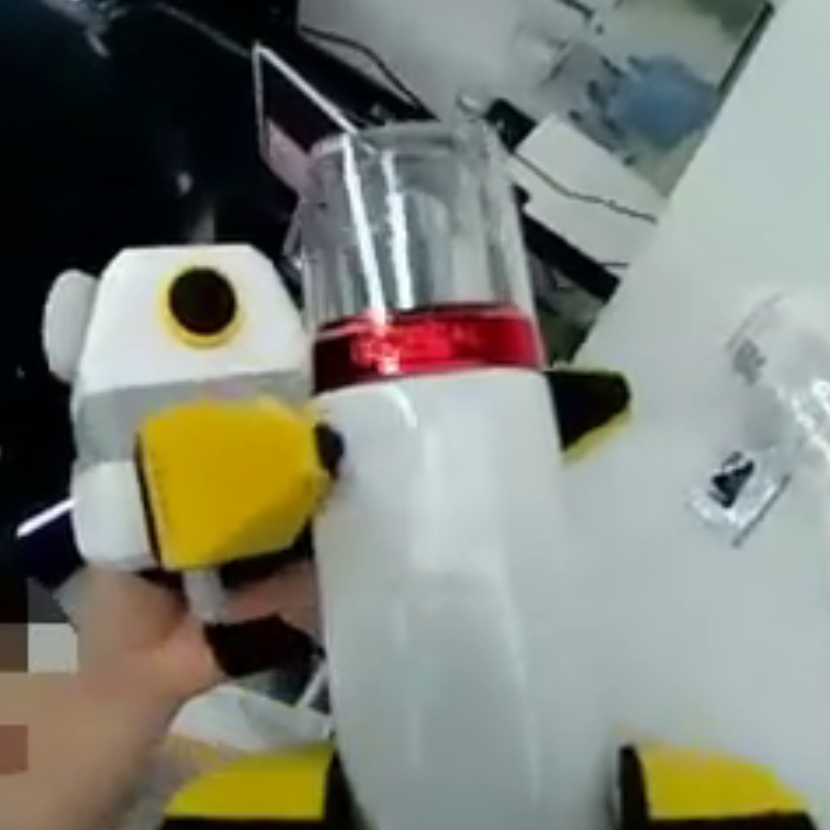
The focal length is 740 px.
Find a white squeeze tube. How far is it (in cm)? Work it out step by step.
Pixel: (464, 646)
Opposite edges: (323, 602), (574, 557)
Apparent size = √((574 - 323)² + (602 - 557)²) = 255 px
Physical size ≈ 3.5 cm
Depth = focal length × physical size / apparent size = 740 × 3.5 / 255 = 10.2 cm
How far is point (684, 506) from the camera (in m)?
0.33
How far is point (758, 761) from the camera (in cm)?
20.1
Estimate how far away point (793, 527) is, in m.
0.25
